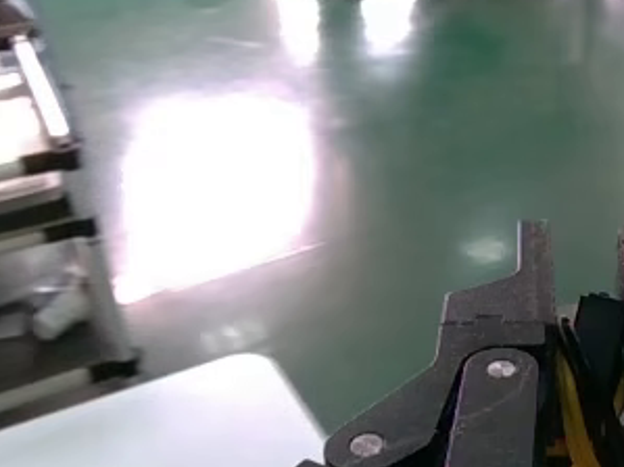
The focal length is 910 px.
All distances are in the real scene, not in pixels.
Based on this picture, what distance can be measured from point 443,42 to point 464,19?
316 mm

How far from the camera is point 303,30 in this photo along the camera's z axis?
14.471ft

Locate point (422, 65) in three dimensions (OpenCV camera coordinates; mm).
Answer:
(475, -715, 3885)

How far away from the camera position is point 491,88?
11.818 ft

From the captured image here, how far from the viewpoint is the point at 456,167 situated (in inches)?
119.81

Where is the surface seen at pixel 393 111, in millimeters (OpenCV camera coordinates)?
(315, -463, 3482)

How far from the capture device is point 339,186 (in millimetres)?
3015

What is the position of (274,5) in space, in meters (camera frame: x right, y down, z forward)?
(-0.167, -1.159, 4.796)

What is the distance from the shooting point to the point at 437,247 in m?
2.629

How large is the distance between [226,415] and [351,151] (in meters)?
2.238

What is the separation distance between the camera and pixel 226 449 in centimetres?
101.8

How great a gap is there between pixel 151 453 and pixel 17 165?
0.593m

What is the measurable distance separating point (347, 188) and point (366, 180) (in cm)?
8.2

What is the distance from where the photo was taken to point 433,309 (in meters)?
2.377

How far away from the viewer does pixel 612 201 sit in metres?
2.723

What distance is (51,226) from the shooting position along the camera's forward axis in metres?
1.432
